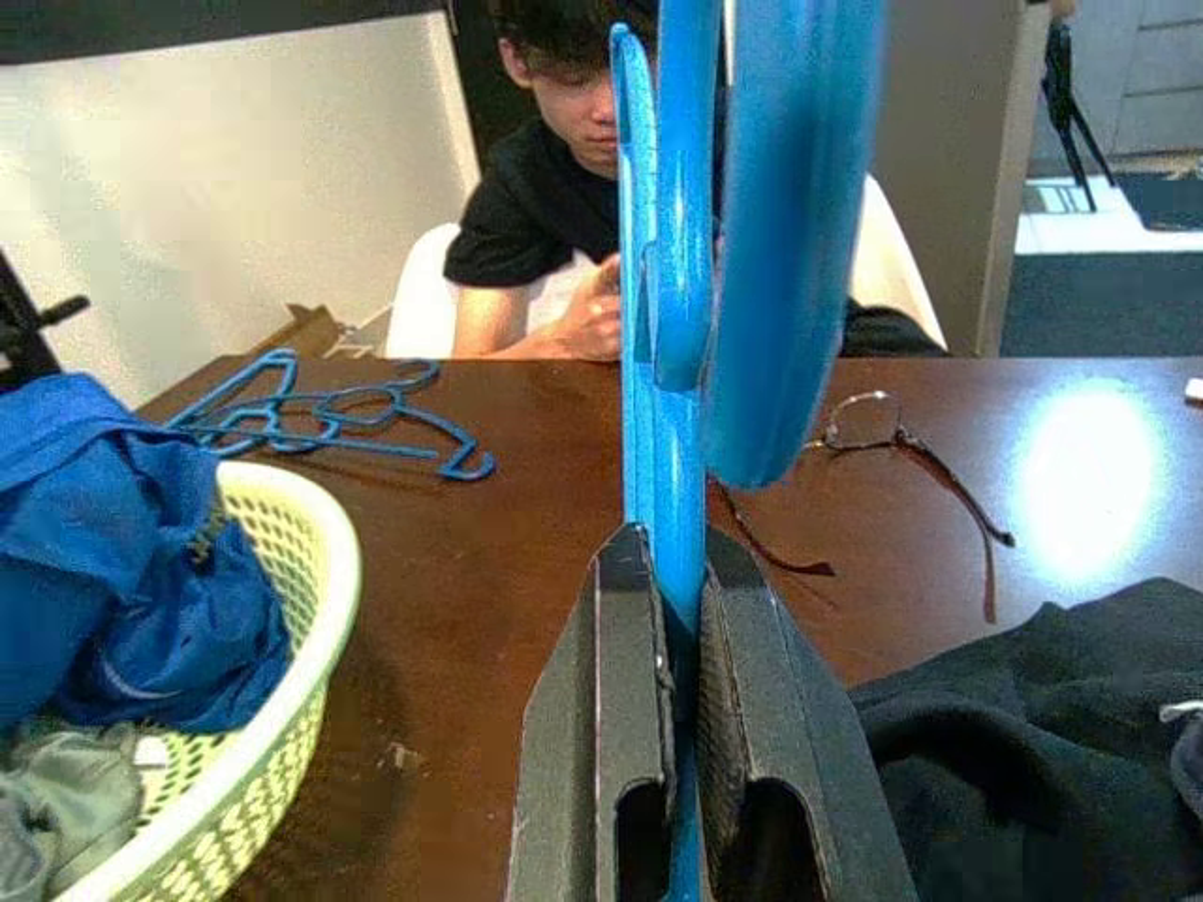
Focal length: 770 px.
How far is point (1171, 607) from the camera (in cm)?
32.1
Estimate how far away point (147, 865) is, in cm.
21.9
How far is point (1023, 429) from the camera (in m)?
0.473
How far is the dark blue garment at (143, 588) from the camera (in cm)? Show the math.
True size ~ 14.6 cm
Edges: (143, 423), (143, 716)
Apparent size = 716 - 423 = 293 px
Depth = focal length * true size / apparent size = 770 * 14.6 / 293 = 38.4 cm
